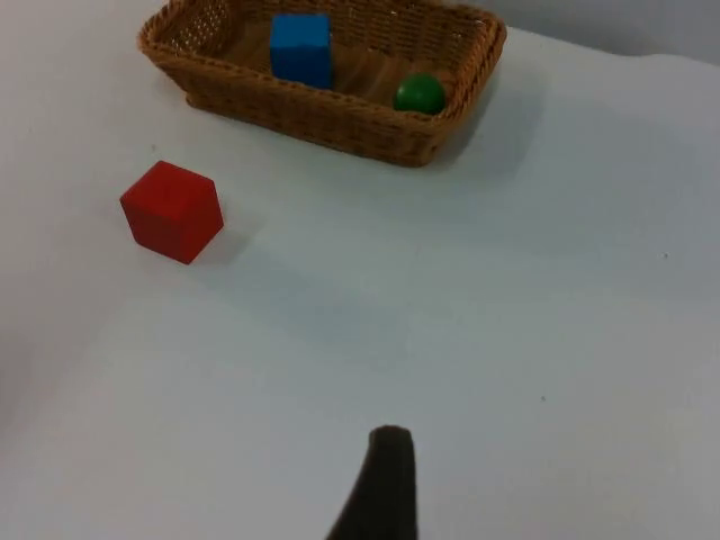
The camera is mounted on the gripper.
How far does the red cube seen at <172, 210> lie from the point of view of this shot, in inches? Somewhere near 19.0 in.
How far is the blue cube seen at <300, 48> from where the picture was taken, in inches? Maybe 23.3 in.
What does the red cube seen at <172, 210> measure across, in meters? Something like 0.067 m.
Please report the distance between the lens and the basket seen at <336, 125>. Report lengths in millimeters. Roughly 572 mm from the viewpoint.
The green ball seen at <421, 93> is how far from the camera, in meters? I'd say 0.571 m.
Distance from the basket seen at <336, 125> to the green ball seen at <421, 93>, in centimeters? 7.5 cm or so.
